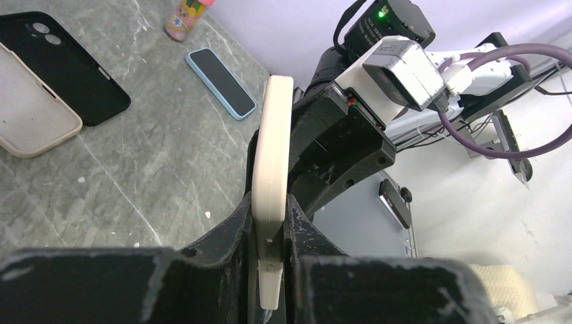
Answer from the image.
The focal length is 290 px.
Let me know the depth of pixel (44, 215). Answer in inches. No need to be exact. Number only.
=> 11
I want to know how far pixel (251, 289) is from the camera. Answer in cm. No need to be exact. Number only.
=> 10
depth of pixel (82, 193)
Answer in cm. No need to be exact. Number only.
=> 31
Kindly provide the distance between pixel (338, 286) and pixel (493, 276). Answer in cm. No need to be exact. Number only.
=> 172
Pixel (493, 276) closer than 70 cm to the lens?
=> No.
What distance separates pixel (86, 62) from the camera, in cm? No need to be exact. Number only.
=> 38
